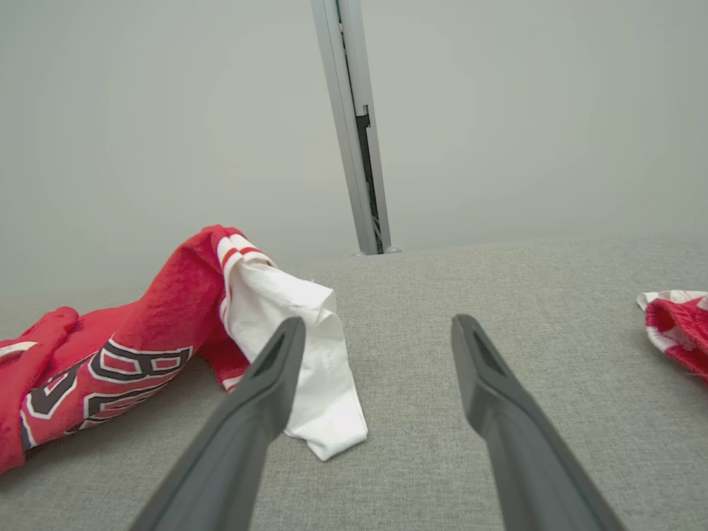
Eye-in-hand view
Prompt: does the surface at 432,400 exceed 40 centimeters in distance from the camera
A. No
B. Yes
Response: A

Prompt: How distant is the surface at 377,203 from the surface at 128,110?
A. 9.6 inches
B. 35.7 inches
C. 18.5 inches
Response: C

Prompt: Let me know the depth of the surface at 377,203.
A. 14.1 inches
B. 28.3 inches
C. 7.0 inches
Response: B

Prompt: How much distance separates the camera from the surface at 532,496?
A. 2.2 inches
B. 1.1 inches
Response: A

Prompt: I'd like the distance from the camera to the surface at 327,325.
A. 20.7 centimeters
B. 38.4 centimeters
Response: A

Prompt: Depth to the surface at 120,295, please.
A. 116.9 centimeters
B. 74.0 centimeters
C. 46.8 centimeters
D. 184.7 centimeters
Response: C

